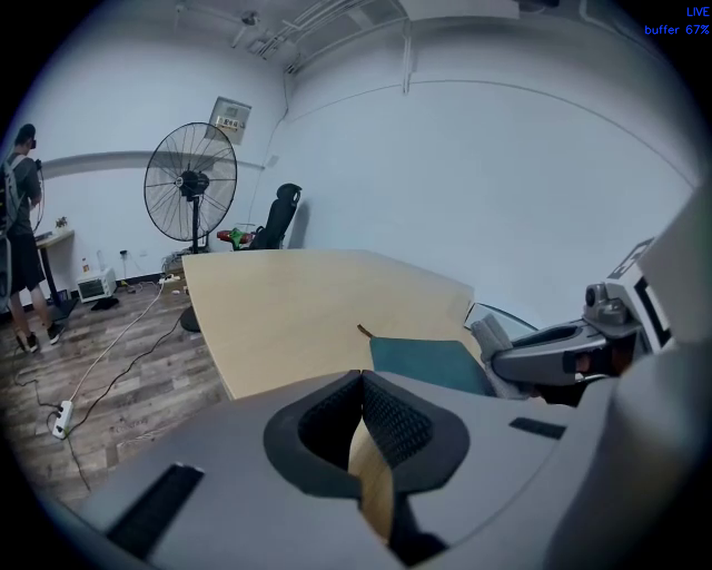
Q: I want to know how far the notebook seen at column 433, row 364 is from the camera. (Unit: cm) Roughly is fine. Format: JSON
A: {"value_cm": 18}
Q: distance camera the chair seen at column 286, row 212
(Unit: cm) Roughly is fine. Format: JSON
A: {"value_cm": 135}
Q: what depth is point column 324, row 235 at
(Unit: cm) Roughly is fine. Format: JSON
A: {"value_cm": 146}
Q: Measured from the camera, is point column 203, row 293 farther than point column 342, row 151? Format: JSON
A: {"value": false}
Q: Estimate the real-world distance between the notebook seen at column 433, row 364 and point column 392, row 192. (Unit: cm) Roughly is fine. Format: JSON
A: {"value_cm": 113}
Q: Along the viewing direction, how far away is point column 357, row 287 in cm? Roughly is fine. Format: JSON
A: {"value_cm": 44}
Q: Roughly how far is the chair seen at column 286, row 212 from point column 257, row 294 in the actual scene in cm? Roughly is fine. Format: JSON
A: {"value_cm": 132}
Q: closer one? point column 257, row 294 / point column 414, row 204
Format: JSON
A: {"value": "point column 257, row 294"}
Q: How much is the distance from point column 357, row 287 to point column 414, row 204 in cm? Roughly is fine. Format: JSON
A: {"value_cm": 82}
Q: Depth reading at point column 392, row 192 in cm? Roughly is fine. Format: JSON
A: {"value_cm": 104}
